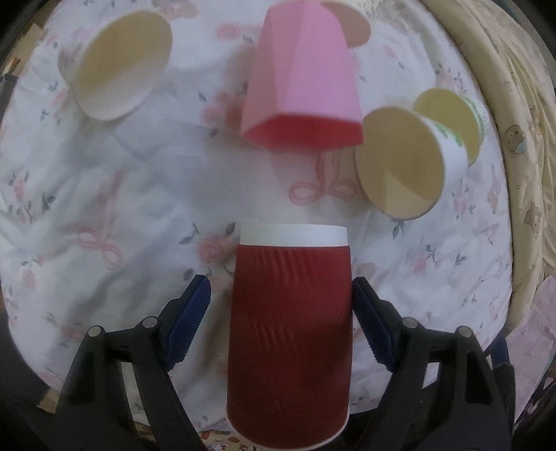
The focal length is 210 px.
the spot at [211, 67] vs the spot at [138, 350] depth delta: 61mm
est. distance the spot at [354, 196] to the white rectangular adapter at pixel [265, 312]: not found
floral bedsheet (x, y): [122, 194]
can see the red cup: true
pink faceted cup (x, y): [302, 80]
